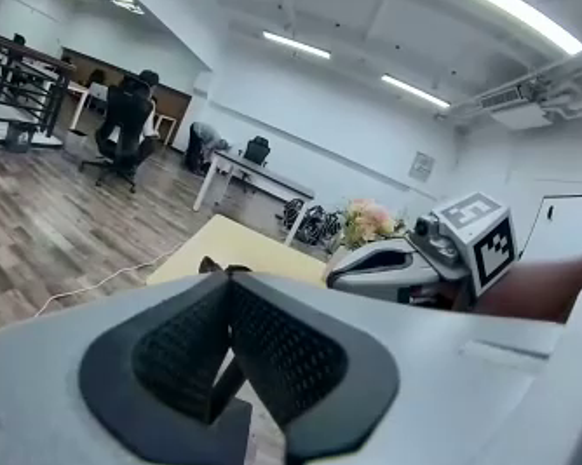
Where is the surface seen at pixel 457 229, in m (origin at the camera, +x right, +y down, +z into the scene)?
(0.172, 0.005, 0.269)

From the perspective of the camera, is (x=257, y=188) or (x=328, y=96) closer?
(x=328, y=96)

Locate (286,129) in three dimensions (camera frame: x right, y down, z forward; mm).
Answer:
(-38, -2212, 5480)

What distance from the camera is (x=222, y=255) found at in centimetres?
76.2

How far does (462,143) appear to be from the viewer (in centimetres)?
550.8

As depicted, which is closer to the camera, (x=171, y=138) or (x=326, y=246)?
(x=326, y=246)

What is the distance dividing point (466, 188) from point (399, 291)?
5.98 m

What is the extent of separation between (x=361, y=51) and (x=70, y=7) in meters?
6.70

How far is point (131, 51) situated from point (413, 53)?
6.20 metres

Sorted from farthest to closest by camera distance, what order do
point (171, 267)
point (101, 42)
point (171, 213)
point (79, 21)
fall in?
1. point (101, 42)
2. point (79, 21)
3. point (171, 213)
4. point (171, 267)

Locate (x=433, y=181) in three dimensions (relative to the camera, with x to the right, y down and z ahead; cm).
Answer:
(320.0, -96.1, 575.6)

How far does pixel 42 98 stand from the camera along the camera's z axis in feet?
7.12

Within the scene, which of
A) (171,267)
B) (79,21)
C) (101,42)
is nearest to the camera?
(171,267)

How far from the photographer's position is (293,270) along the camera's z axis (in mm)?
926

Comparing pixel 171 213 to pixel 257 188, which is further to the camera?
pixel 257 188

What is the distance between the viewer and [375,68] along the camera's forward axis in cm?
468.3

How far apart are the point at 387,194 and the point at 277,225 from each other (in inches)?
114.12

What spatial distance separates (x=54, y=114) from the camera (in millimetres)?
2058

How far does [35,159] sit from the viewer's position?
1778 mm

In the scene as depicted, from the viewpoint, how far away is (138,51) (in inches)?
174.97

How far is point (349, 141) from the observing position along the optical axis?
18.228ft

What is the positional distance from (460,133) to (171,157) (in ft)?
21.14

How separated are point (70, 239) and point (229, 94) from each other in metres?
5.05
